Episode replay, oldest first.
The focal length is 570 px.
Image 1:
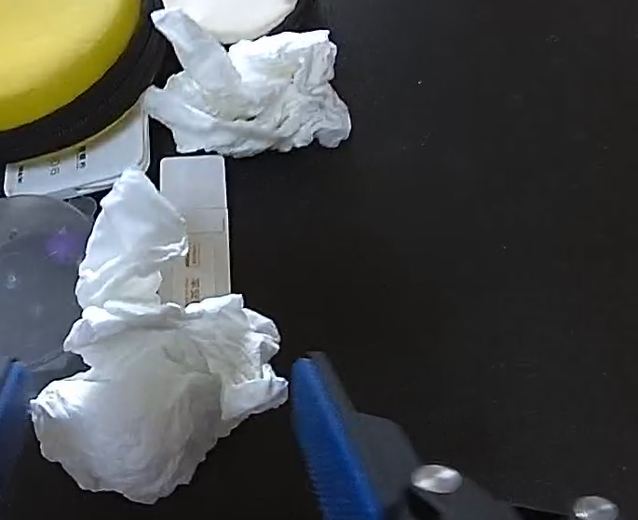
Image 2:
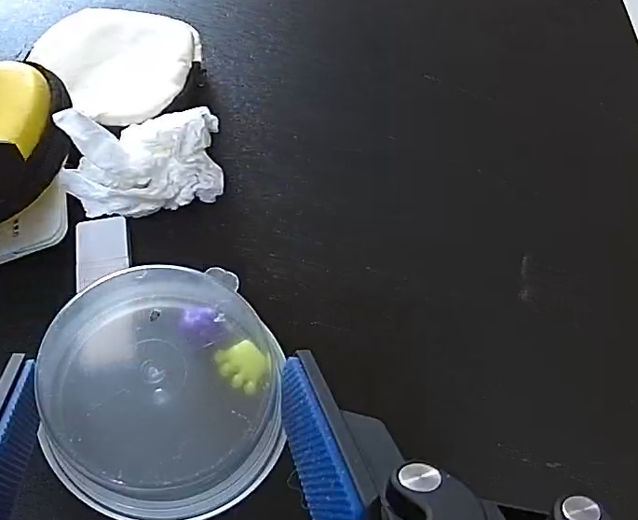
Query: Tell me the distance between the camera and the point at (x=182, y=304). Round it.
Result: It's about 12 centimeters away.
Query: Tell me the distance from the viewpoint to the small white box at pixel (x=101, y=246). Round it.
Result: It's about 19 centimeters away.
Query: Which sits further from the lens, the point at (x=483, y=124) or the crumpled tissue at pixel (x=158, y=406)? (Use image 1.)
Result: It would be the point at (x=483, y=124).
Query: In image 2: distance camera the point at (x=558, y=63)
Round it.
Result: Estimated at 28 centimeters.
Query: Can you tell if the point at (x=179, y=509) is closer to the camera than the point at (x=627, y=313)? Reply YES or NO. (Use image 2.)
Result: YES.
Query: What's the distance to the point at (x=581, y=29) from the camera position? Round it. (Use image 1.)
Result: About 23 centimeters.
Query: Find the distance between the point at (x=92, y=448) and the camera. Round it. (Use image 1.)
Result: Its depth is about 11 centimeters.
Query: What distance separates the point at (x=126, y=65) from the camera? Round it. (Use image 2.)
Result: The point at (x=126, y=65) sits about 23 centimeters away.
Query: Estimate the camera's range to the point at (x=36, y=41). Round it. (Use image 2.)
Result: 26 centimeters, roughly.
